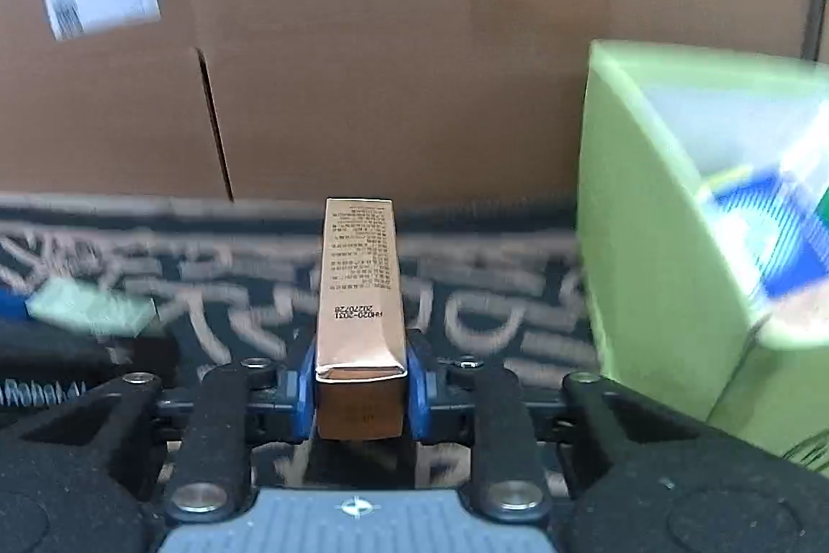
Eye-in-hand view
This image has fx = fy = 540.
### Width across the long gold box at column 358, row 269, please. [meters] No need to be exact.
Approximately 0.02 m

